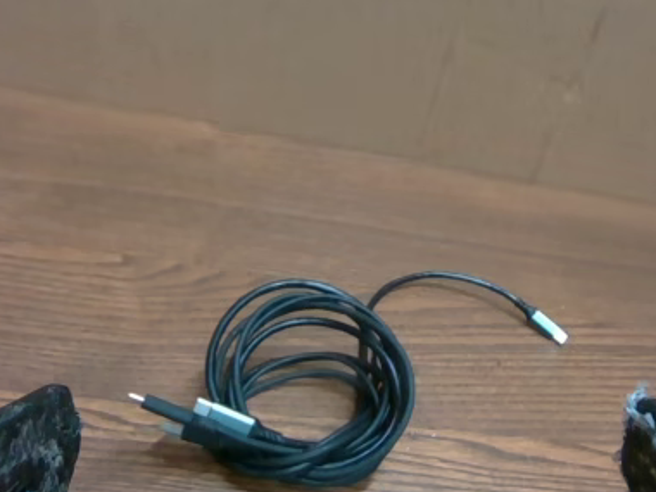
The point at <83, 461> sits 26cm from the camera.
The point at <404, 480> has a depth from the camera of 28cm.
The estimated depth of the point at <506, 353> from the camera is 38cm.
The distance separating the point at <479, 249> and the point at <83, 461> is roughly 34cm.
